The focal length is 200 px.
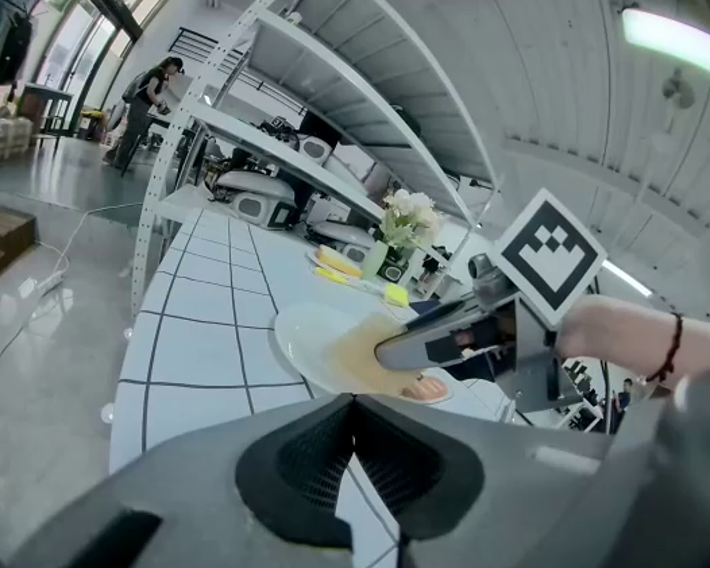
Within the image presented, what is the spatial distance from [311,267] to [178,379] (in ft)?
1.174

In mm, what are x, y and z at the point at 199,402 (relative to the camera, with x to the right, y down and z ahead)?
(-100, 75, 98)

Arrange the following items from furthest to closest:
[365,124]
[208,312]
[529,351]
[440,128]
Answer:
1. [440,128]
2. [365,124]
3. [208,312]
4. [529,351]

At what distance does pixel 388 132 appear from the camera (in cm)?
98.2

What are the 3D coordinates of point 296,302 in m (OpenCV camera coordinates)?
(-0.083, 0.026, 0.281)

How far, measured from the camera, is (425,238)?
0.519 metres

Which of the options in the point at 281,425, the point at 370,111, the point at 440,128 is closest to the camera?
the point at 281,425

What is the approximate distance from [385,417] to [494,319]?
0.105 m

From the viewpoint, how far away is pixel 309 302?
0.277 meters

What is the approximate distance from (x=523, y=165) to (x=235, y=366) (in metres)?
3.743

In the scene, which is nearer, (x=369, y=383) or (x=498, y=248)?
(x=498, y=248)

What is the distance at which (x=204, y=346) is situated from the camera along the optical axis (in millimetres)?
137

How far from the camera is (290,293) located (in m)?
0.296

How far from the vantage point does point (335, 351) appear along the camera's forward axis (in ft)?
0.653

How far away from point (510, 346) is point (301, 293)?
10.93 inches

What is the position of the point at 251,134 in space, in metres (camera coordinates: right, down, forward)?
(-0.359, -0.533, 0.586)

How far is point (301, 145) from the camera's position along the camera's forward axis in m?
0.871

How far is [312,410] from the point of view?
3.23 inches

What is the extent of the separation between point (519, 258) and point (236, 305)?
0.253 m

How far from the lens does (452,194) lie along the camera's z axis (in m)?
1.285

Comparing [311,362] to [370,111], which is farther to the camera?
[370,111]

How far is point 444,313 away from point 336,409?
0.467ft

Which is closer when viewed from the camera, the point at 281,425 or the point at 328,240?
the point at 281,425
